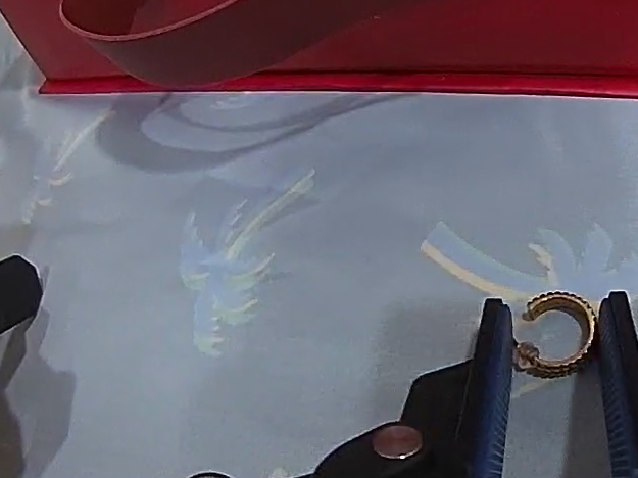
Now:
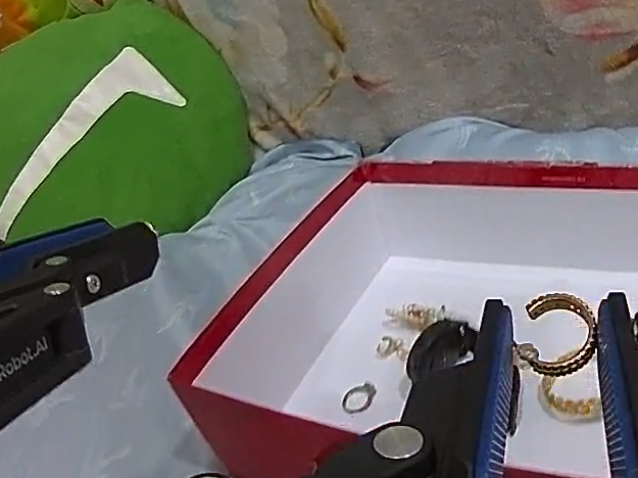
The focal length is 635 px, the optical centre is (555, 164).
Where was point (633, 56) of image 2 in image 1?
out of view
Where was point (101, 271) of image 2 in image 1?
moved
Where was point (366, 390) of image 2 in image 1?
out of view
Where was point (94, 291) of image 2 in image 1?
moved
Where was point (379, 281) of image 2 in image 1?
out of view
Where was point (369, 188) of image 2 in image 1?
out of view
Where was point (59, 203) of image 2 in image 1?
out of view
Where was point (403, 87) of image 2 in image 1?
out of view
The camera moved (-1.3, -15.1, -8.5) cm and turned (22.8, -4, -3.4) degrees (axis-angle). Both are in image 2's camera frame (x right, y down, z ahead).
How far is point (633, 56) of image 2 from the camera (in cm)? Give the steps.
In image 1: out of view, so can't triangulate
Depth by eye ≈ 55.8 cm
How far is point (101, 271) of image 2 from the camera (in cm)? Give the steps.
In image 1: it moved, so can't triangulate
Depth by eye ≈ 14.3 cm
